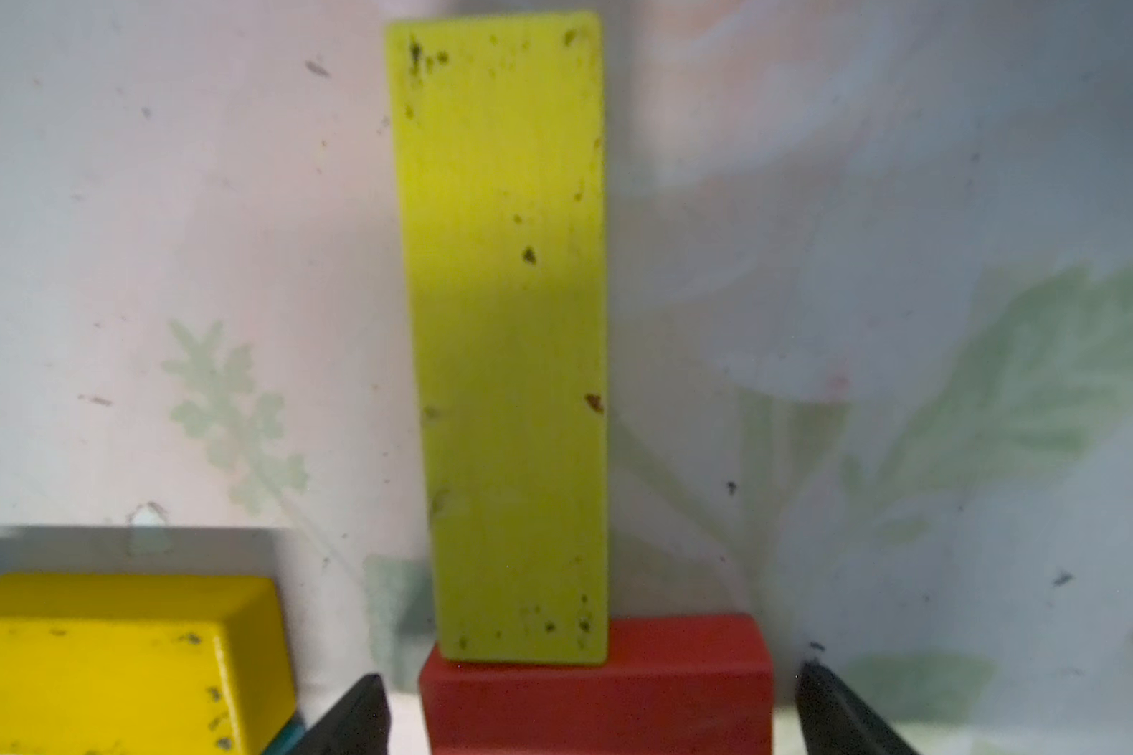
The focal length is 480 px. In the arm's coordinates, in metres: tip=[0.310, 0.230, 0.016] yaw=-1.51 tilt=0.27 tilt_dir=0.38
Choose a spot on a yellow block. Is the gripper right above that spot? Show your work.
Yellow block: at (495, 83)
Spot straight below the gripper: (577, 684)
Gap right in the image ≈ -0.011 m
Gap up in the image ≈ 0.096 m
Image right, in the arm's axes = (cos(yaw), sin(yaw)) = (cos(-1.51), sin(-1.51)) = (0.061, -0.998)
Image up, in the arm's axes = (-sin(yaw), cos(yaw)) = (0.998, 0.061)
Move = gap right × image right + gap up × image up = -0.011 × (0.061, -0.998) + 0.096 × (0.998, 0.061) = (0.095, 0.017) m
New position = tip + move = (0.310, 0.230) + (0.095, 0.017) = (0.405, 0.247) m
Length of the move = √(0.095² + 0.017²) = 0.097 m
Lined up (within 0.02 m)? 0.097 ≥ 0.02, so no
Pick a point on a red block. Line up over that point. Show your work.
Red block: at (633, 737)
Spot straight below the gripper: (577, 684)
Gap right in the image ≈ 0.010 m
Gap up in the image ≈ 0.001 m
Image right, in the arm's axes = (cos(yaw), sin(yaw)) = (cos(-1.51), sin(-1.51)) = (0.061, -0.998)
Image up, in the arm's axes = (-sin(yaw), cos(yaw)) = (0.998, 0.061)
Move = gap right × image right + gap up × image up = 0.010 × (0.061, -0.998) + 0.001 × (0.998, 0.061) = (0.002, -0.010) m
New position = tip + move = (0.310, 0.230) + (0.002, -0.010) = (0.312, 0.220) m
Length of the move = √(0.002² + (-0.010)²) = 0.010 m
Lined up already (within 0.02 m)? 0.010 < 0.02, so yes
